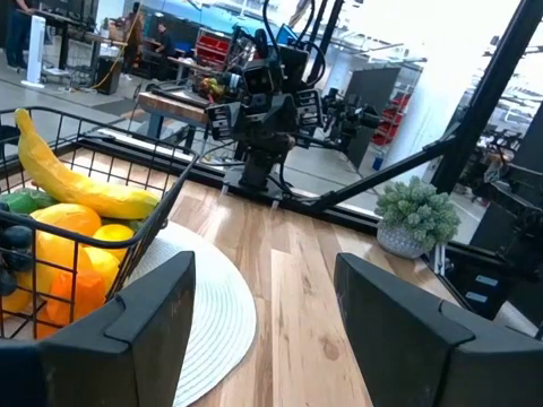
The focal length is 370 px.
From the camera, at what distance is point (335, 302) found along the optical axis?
0.482 m

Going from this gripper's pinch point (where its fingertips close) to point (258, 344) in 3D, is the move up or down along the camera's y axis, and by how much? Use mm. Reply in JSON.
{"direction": "down", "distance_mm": 118}

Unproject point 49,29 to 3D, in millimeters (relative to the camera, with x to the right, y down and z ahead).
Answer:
(-2751, -2152, 4286)

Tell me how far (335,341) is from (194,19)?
177.58 inches

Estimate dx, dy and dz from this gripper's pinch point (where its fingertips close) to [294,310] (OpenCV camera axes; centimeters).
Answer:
(2.6, 10.6, 32.4)

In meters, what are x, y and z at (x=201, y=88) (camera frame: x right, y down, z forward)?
(-0.428, -0.699, 2.208)

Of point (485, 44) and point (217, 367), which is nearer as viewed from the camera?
point (217, 367)

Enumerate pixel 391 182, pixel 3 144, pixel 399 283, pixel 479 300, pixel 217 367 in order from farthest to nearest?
pixel 479 300
pixel 391 182
pixel 3 144
pixel 217 367
pixel 399 283

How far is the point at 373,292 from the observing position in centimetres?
8.5

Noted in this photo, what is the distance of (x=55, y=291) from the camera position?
268 millimetres

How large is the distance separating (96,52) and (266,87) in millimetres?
4680

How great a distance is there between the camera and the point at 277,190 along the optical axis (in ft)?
2.534

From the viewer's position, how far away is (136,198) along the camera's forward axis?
1.310 ft

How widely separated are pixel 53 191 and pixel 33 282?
17.2cm

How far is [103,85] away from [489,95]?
4870 mm

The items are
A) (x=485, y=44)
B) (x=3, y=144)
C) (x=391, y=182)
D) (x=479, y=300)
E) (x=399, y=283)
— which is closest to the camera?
(x=399, y=283)

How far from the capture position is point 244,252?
528mm

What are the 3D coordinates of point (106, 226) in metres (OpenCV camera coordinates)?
(-0.174, 0.025, 0.372)

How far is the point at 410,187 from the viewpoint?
69.1 centimetres

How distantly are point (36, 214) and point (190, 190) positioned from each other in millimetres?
368

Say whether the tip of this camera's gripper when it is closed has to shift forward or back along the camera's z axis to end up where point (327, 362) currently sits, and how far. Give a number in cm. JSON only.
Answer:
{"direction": "forward", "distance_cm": 25.8}

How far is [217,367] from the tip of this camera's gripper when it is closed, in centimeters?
23.9

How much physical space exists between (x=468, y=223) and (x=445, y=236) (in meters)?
3.368

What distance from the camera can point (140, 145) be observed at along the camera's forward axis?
797 mm

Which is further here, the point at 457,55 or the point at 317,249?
the point at 457,55

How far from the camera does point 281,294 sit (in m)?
0.456

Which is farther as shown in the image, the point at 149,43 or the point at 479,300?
the point at 149,43
